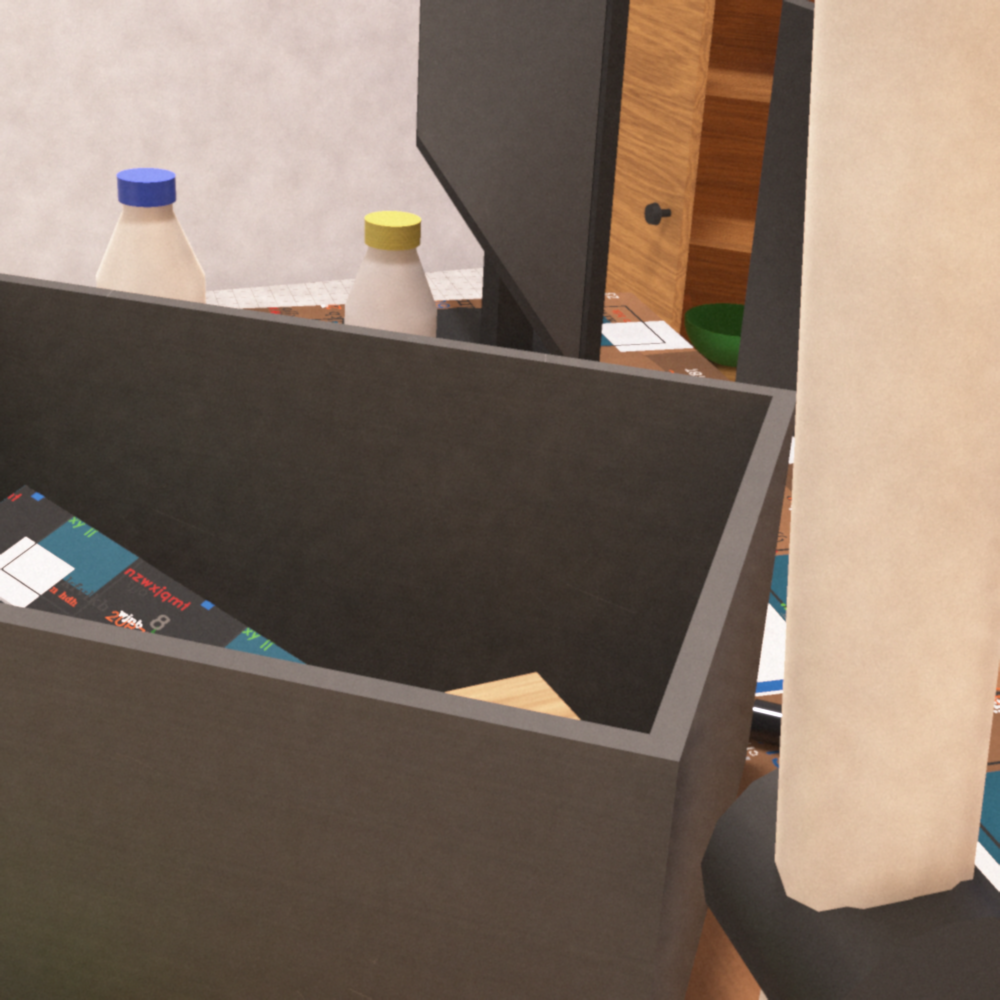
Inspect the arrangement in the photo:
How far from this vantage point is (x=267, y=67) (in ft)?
9.783

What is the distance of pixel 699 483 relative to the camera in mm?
617

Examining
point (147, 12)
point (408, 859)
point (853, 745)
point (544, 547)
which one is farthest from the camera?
point (147, 12)

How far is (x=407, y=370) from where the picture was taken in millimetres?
633

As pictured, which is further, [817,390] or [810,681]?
[810,681]

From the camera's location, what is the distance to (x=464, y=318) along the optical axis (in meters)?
1.146

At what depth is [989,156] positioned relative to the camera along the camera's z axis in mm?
245

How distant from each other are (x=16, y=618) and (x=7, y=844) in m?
0.075

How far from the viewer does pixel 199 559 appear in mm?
701

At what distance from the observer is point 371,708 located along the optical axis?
0.392 meters

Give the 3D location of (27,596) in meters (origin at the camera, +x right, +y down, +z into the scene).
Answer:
(-0.164, 0.034, 0.541)

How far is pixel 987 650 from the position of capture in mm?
294

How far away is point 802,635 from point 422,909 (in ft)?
0.528

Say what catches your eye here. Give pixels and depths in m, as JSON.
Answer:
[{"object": "monitor", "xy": [527, 159], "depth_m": 0.883}]

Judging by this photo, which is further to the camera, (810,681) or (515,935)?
(515,935)

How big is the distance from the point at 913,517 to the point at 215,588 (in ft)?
1.562

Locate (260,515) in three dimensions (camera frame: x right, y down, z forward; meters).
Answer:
(-0.105, 0.007, 0.682)

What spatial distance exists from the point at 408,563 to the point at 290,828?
26.2cm
